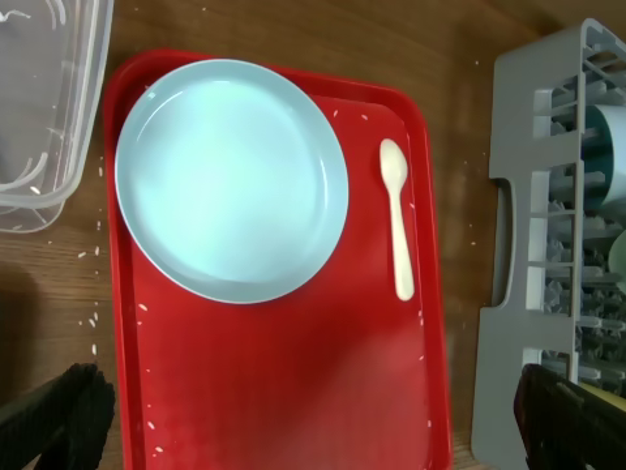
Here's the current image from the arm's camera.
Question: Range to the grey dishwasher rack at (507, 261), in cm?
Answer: The grey dishwasher rack at (507, 261) sits about 47.4 cm away.

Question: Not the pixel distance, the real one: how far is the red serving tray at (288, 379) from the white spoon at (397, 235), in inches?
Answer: Best guess: 6.6 in.

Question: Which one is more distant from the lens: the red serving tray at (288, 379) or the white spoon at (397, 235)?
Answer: The more distant is the white spoon.

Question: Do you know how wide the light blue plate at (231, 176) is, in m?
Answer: The light blue plate at (231, 176): about 0.183 m.

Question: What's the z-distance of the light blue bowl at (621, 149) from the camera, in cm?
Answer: I'd estimate 43.1 cm.

